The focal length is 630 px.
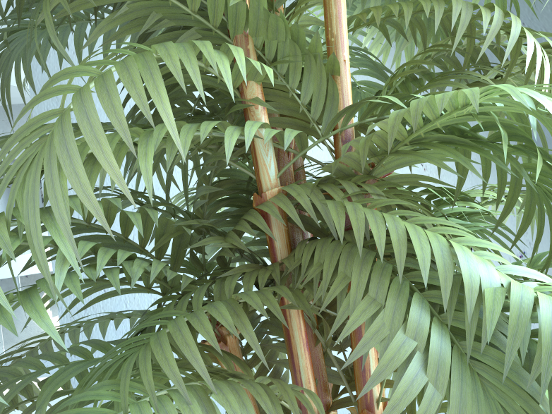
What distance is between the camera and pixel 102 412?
0.47 m

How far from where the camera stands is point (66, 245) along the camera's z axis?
481 millimetres

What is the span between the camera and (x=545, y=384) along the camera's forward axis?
38 centimetres

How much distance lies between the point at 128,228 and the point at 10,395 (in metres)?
0.19

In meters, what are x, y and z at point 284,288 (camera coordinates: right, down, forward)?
(0.01, 0.07, 0.57)

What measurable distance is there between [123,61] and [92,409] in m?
0.27

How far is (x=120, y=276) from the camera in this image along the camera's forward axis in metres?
1.67

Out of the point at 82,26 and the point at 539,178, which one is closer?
the point at 539,178

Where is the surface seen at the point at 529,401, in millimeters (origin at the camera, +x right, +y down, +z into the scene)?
(172, 132, 436)

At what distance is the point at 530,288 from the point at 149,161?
1.02ft

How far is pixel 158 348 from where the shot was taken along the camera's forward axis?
49 cm

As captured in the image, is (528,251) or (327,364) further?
(528,251)

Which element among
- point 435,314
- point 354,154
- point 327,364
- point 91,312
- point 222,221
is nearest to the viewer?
point 435,314

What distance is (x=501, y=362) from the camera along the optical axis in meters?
0.44

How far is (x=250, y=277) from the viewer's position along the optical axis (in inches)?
24.3

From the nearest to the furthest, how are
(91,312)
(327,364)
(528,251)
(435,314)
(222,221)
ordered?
(435,314), (327,364), (222,221), (91,312), (528,251)

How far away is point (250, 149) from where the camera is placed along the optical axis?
685 mm

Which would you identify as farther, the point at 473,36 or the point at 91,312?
the point at 91,312

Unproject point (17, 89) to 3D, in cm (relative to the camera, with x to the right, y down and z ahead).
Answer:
(-69, -31, 164)

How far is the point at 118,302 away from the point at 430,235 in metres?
1.30

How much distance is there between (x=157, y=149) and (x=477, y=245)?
1.04 ft

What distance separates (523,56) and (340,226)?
0.41 meters

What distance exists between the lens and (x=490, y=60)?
6.02ft
